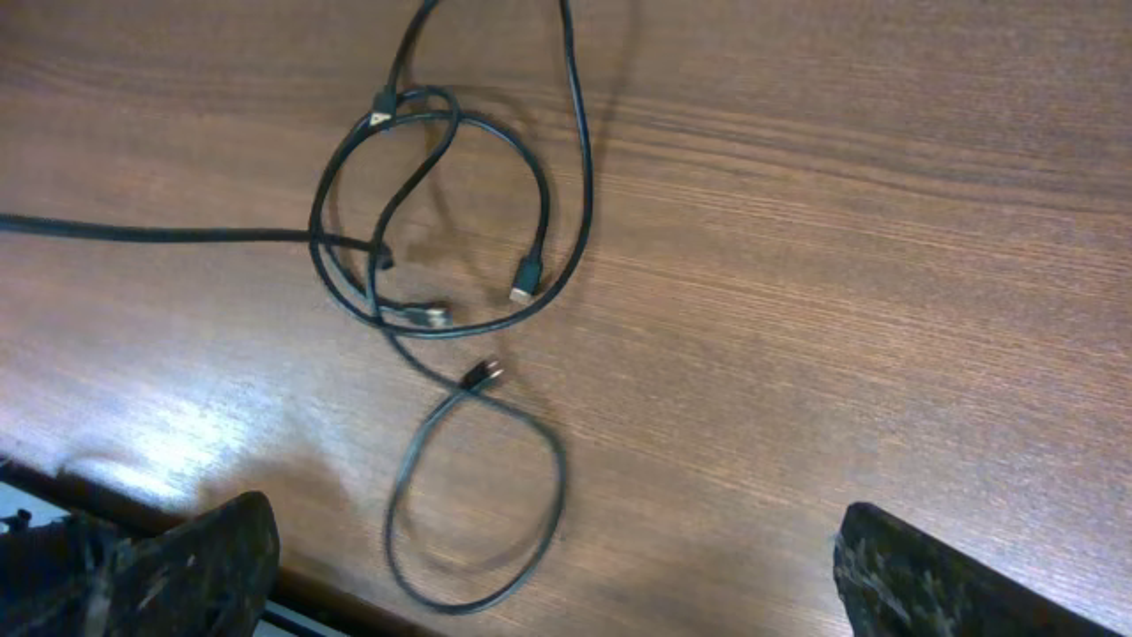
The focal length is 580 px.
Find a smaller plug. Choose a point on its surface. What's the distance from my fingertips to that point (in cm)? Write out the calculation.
Where the fingertips would meet: pixel (559, 528), depth ≈ 9.5 cm
Smaller plug: pixel (527, 275), depth ≈ 36.0 cm
Ahead = object depth - fingertip depth = 36.0 - 9.5 = 26.5 cm
Right of the fingertips ≈ -2.0 cm
Down from the fingertips ≈ -6.1 cm
Distance = √(ahead² + right² + down²) = √(26.5² + (-2.0)² + (-6.1)²) = 27.3 cm
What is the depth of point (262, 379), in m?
0.41
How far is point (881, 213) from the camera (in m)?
0.31
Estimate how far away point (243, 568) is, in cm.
8.5
